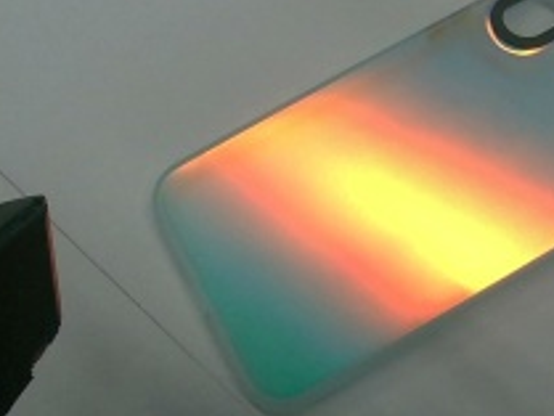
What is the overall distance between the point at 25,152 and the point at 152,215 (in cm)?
4.8

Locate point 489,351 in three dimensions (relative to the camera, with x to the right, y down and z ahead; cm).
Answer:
(5.6, 3.8, 15.4)

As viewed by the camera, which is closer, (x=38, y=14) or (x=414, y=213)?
(x=414, y=213)

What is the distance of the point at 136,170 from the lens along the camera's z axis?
0.581ft

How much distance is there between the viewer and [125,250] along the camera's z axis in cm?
17.1

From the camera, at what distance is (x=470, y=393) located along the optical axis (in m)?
0.152

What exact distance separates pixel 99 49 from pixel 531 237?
146 millimetres

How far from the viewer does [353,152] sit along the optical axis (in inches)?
6.74

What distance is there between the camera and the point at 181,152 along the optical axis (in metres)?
0.177

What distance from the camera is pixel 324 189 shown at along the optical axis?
0.555ft

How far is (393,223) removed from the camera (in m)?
0.165

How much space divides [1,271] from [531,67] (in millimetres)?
157

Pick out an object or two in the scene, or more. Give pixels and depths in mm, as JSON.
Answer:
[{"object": "phone case", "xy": [438, 181], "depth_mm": 166}]

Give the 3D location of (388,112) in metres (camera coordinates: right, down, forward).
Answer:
(0.034, -0.029, 0.173)

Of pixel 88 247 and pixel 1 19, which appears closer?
pixel 88 247

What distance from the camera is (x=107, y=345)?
165 millimetres

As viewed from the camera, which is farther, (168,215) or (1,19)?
(1,19)

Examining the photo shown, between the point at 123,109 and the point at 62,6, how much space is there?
4.7cm
